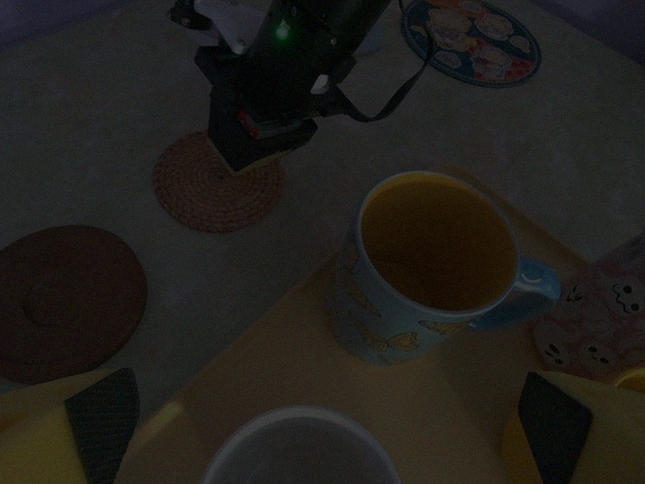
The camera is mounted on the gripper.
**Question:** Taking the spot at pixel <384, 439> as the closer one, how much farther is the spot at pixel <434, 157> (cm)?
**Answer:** 13cm

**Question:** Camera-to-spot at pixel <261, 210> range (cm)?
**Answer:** 32cm

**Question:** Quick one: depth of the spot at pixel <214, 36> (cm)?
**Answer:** 28cm

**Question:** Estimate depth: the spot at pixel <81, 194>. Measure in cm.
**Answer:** 31cm

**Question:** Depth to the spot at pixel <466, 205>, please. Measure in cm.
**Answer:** 22cm

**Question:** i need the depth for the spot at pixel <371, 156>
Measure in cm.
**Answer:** 38cm

